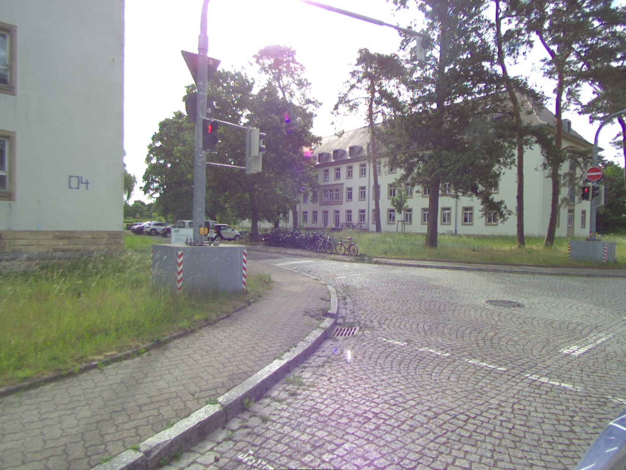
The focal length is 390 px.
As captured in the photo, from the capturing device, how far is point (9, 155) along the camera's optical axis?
1306cm

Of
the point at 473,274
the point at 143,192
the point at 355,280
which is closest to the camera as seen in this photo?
the point at 355,280

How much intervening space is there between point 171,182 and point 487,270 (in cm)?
4387

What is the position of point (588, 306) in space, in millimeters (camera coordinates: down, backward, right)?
(1340, -7587, 5347)

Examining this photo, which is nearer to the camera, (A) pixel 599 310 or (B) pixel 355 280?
(A) pixel 599 310

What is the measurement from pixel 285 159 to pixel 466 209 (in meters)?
28.5

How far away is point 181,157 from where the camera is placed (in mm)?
26334

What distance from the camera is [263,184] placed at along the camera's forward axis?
33121 mm

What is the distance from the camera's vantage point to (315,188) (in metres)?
69.5

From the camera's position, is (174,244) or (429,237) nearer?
(174,244)

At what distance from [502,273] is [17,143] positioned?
1696 cm

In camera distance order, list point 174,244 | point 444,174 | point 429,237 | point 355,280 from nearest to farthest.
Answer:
point 174,244 < point 355,280 < point 444,174 < point 429,237

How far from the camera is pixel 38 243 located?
13592mm

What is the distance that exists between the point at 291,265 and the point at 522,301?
899 centimetres

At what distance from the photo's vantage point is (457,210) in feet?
156

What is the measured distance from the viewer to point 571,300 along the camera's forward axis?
26.9 feet

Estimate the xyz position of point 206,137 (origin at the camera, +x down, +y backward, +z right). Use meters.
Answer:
(-1.78, -7.31, -2.01)

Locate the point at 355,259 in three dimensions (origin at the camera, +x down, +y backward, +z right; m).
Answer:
(1.08, -17.66, 1.96)

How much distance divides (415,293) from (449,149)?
13.8 metres

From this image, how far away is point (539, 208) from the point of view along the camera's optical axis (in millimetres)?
40473

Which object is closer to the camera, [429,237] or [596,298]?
[596,298]

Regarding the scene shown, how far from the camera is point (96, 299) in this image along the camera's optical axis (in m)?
5.70

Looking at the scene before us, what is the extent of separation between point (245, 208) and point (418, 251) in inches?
579
